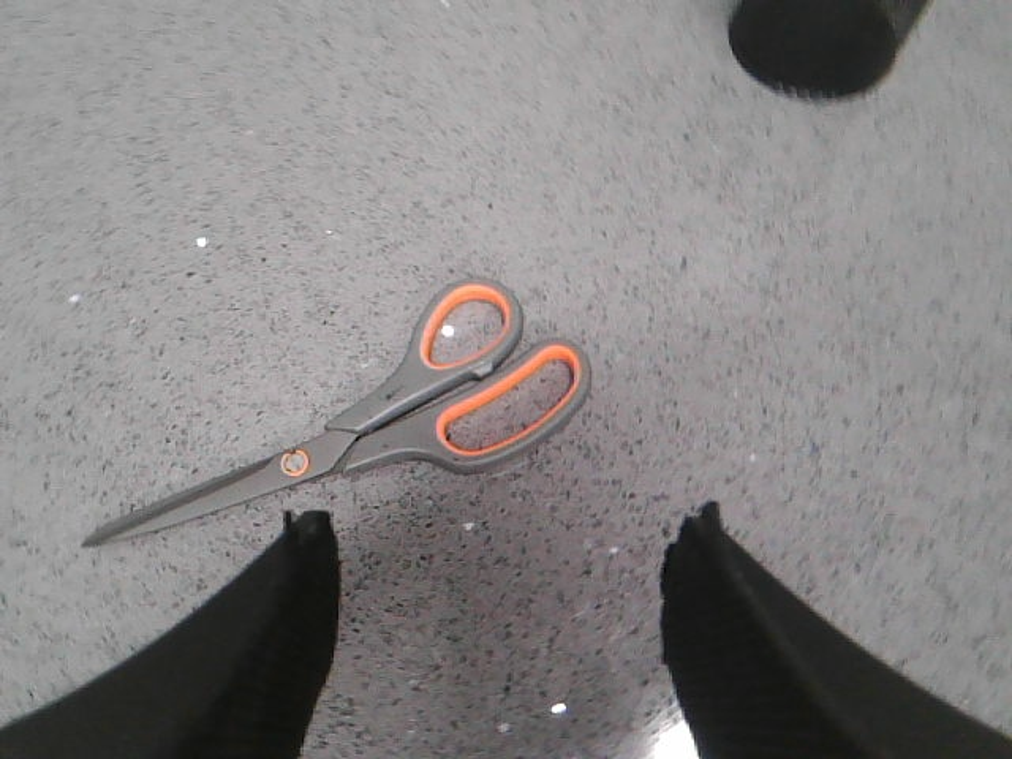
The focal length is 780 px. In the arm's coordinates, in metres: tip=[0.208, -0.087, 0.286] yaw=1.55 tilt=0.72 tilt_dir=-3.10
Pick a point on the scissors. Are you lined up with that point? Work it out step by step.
Scissors: at (402, 422)
Spot straight below the gripper: (512, 612)
Error right in the image ≈ -0.044 m
Error up in the image ≈ 0.068 m
Image right, in the arm's axes = (cos(yaw), sin(yaw)) = (cos(1.55), sin(1.55)) = (0.021, 1.000)
Image up, in the arm's axes = (-sin(yaw), cos(yaw)) = (-1.000, 0.021)
Move = error right × image right + error up × image up = -0.044 × (0.021, 1.000) + 0.068 × (-1.000, 0.021) = (-0.069, -0.043) m
New position = tip + move = (0.208, -0.087) + (-0.069, -0.043) = (0.139, -0.130) m
Distance to move = √((-0.069)² + (-0.043)²) = 0.081 m
Lined up (within 0.02 m)? 0.081 ≥ 0.02, so no
